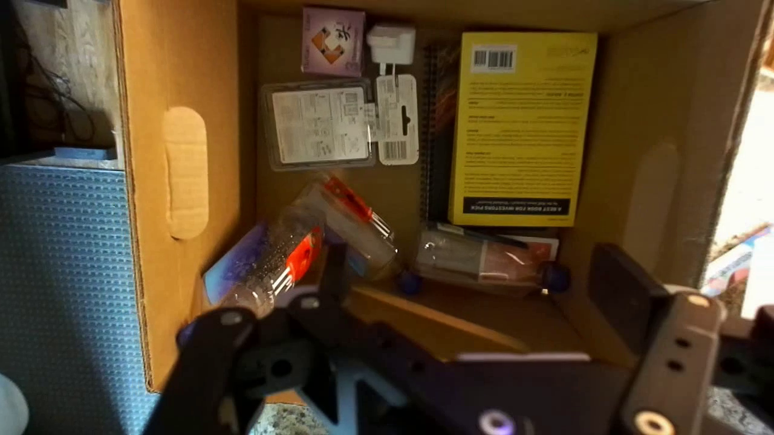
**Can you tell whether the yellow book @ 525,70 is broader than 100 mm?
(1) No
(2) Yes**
2

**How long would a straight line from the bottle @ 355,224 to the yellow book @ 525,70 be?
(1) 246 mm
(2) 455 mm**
1

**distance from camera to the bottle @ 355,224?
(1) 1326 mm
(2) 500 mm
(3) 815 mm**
2

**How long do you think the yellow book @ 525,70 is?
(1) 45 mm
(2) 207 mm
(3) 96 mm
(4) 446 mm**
2

